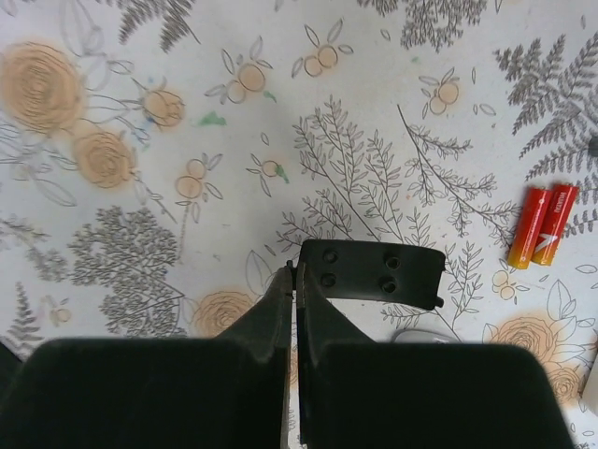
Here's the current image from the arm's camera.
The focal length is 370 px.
The flat black battery cover @ (374,271) sits 0.148 m from the camera.
Comparing how far the spot at pixel (2,248) and the spot at pixel (100,375) are from the camera, the farther is the spot at pixel (2,248).
In this image, the depth of the spot at pixel (584,374) is roughly 0.223 m.
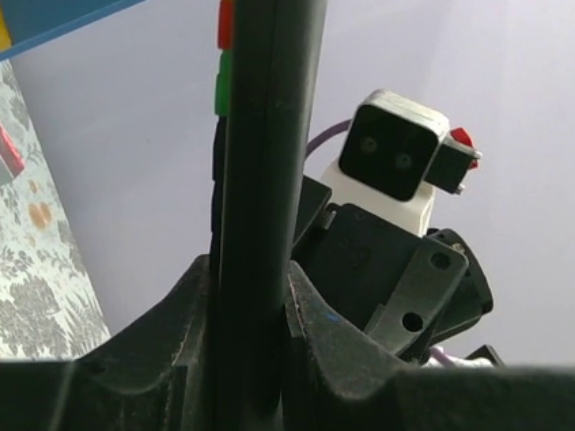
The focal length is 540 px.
The black remote @ (272,79) sits 0.081 m from the camera.
Comparing how far the spot at pixel (178,167) and the spot at pixel (461,306) are from the camera, the farther is the spot at pixel (178,167).
In this image, the depth of the spot at pixel (112,70) is roughly 0.866 m.
